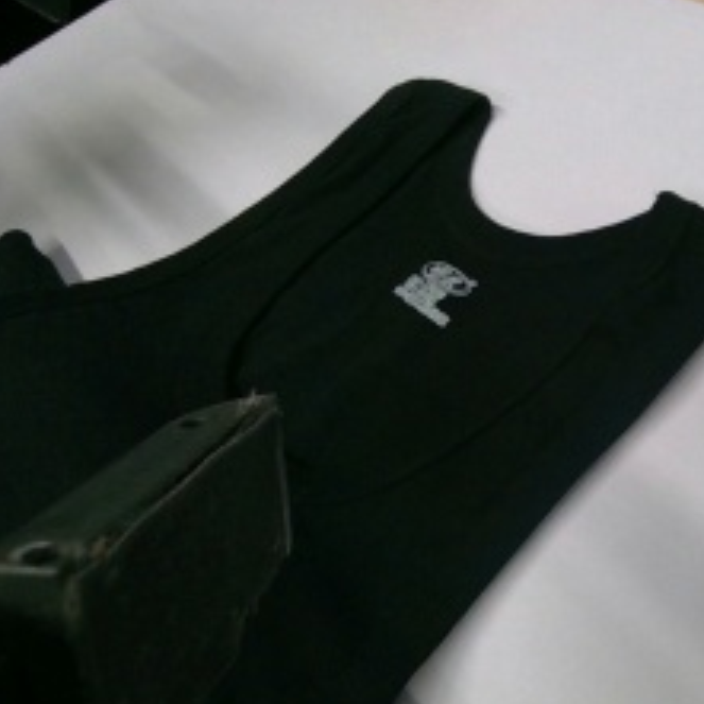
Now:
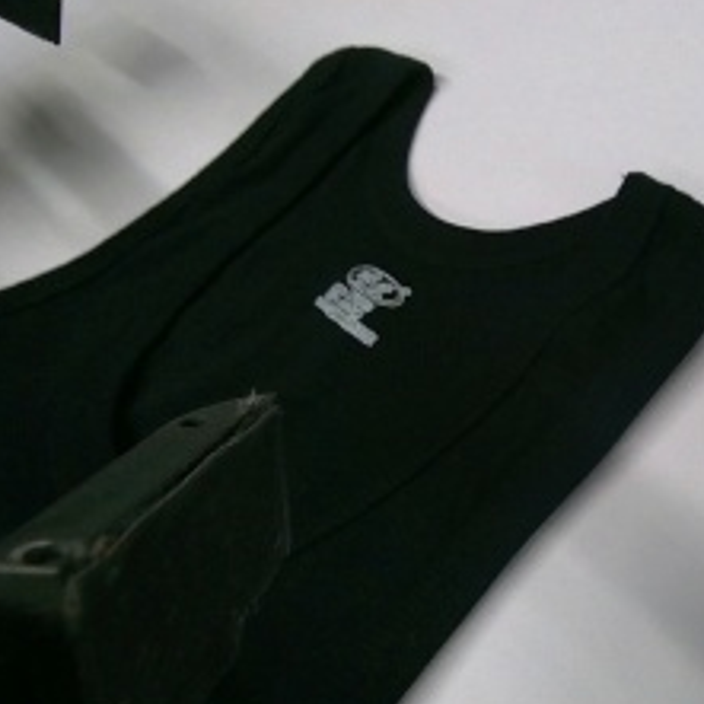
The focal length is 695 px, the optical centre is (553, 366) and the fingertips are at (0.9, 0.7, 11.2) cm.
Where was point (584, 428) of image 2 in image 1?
[621, 396]
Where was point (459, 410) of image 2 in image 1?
[519, 378]
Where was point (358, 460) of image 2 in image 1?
[435, 416]
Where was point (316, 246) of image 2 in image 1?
[395, 244]
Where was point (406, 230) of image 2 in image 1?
[471, 234]
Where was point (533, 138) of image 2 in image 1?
[578, 161]
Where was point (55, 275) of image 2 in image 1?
[165, 263]
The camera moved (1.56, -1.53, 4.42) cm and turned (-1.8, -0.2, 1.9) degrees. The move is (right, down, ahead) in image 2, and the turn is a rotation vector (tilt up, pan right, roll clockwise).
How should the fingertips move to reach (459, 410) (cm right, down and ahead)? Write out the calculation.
In image 1: (519, 378)
Lens distortion: small
With the camera's turn undone = (519, 378) rotated by (1.8, 0.2, -1.9) degrees = (521, 357)
Shift in x = 521 - 459 = 62 px
Pixels from centre = 521 - 553 = -32 px
Depth = (focal length * move right - pixels from centre * move ahead) / shift = (695 * 1.56 - (-32) * 4.42) / 62 = (1084.2 - (-141.44)) / 62 = 1225.64 / 62 = 19.8 cm
Right of the camera = (x - centre x) * depth / focal length = (459 - 553) * 19.8 / 695 = -2.7 cm
Down from the camera = (y - centre y) * depth / focal length = (410 - 366) * 19.8 / 695 = 1.3 cm
Offset = (right, down, depth) - fingertips = (-2.7, 1.3, 19.8) - (0.9, 0.7, 11.2) = (-3.6, 0.6, 8.6) cm
Between the fingers? no
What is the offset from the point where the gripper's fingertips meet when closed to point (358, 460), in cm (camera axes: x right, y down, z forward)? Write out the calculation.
In image 1: (435, 416)
Lens distortion: small
With the camera's turn undone = (435, 416) rotated by (1.8, 0.2, -1.9) degrees = (439, 398)
Shift in x = 439 - 358 = 81 px
Pixels from centre = 439 - 553 = -114 px
Depth = (focal length * move right - pixels from centre * move ahead) / shift = (695 * 1.56 - (-114) * 4.42) / 81 = (1084.2 - (-503.88)) / 81 = 1588.08 / 81 = 19.6 cm
Right of the camera = (x - centre x) * depth / focal length = (358 - 553) * 19.6 / 695 = -5.5 cm
Down from the camera = (y - centre y) * depth / focal length = (460 - 366) * 19.6 / 695 = 2.7 cm
Offset = (right, down, depth) - fingertips = (-5.5, 2.7, 19.6) - (0.9, 0.7, 11.2) = (-6.4, 2.0, 8.4) cm
Between the fingers? no
